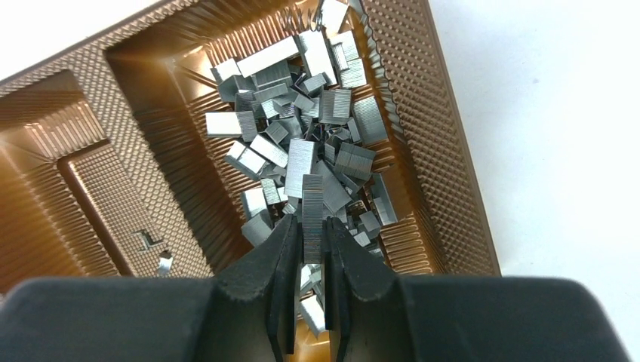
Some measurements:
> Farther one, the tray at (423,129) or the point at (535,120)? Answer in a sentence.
Of the tray at (423,129) and the point at (535,120), the one farther from the camera is the point at (535,120).
